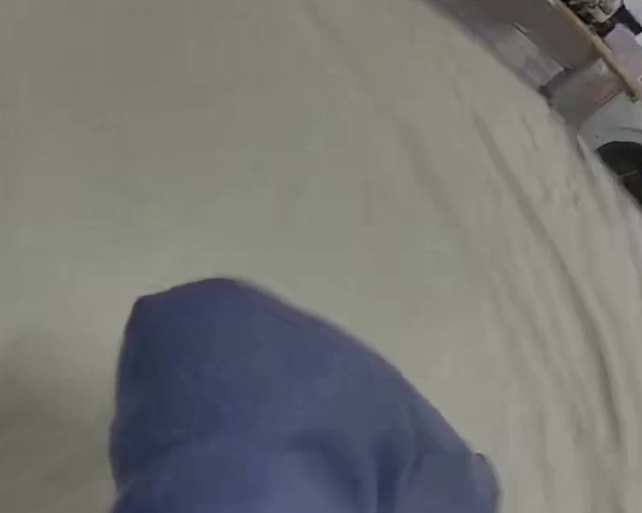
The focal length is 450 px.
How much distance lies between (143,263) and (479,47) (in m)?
0.790

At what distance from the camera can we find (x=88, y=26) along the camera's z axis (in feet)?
0.880

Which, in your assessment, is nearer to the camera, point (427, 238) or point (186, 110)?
point (186, 110)

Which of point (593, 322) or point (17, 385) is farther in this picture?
point (593, 322)

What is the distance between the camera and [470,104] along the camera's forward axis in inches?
21.14

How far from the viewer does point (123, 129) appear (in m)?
0.235

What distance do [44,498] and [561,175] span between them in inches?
27.97

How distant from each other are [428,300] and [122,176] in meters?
0.200

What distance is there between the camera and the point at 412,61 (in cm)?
50.2

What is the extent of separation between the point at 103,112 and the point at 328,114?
0.548 feet

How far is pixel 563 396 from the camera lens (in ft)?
1.124

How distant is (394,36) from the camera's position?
0.519m

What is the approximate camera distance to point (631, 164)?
1.348m

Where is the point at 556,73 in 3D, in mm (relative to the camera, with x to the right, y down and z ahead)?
(736, -617, 1277)

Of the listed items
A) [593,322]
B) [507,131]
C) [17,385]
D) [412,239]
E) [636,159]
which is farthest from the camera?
[636,159]

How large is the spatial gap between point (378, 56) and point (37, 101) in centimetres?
33.9

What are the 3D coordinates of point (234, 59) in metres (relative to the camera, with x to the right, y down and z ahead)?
(-0.060, -0.151, 0.322)

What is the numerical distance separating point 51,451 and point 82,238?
97mm

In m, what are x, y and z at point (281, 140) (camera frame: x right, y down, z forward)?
(-0.025, -0.077, 0.296)

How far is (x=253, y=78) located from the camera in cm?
31.9

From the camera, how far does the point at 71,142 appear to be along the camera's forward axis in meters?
0.214

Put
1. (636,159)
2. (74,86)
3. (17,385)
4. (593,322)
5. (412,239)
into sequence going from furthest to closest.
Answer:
(636,159)
(593,322)
(412,239)
(74,86)
(17,385)

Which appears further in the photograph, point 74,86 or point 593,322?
point 593,322
